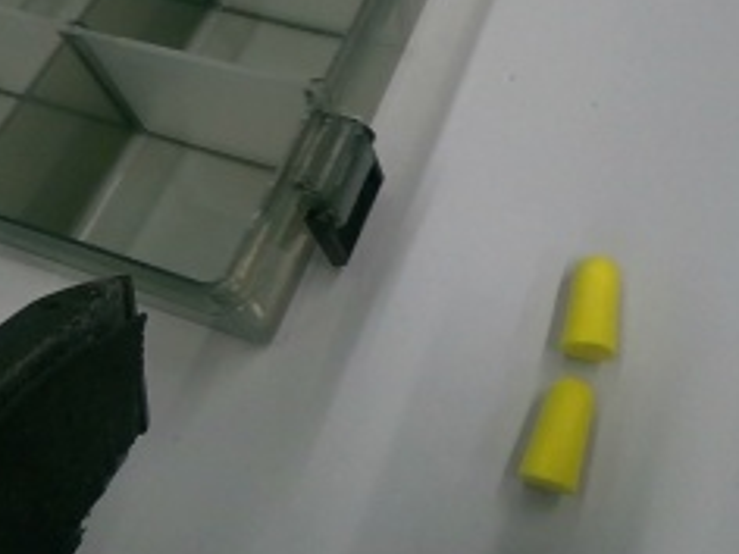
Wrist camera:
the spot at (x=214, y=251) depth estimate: 0.18 meters
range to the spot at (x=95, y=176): 0.19 meters
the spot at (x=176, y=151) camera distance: 0.19 meters
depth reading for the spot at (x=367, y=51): 0.16 meters
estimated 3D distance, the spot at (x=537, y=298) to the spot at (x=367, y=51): 0.07 meters
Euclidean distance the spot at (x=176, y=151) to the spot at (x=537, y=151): 0.10 meters
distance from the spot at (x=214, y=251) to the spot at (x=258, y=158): 0.03 meters
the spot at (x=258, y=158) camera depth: 0.18 meters
